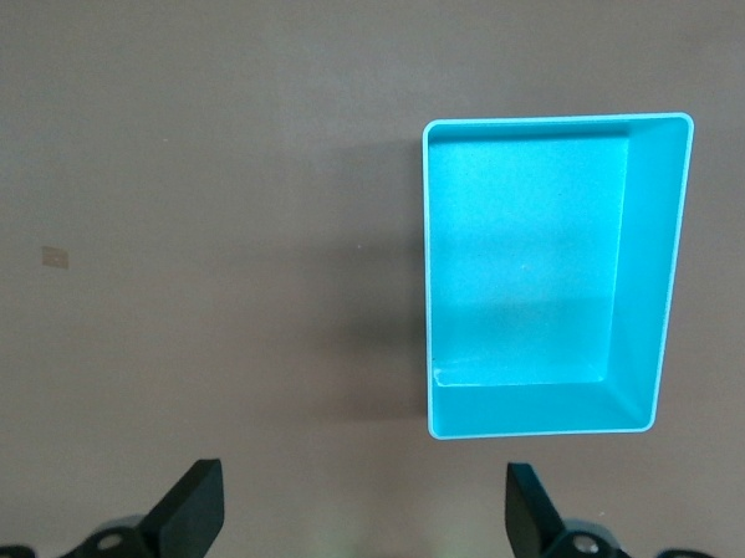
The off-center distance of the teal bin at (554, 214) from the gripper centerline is 187 mm to the right.
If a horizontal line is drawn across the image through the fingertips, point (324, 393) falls above it.
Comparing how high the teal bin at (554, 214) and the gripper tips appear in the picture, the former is higher.
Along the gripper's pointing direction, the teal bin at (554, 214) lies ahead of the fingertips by 392 mm.
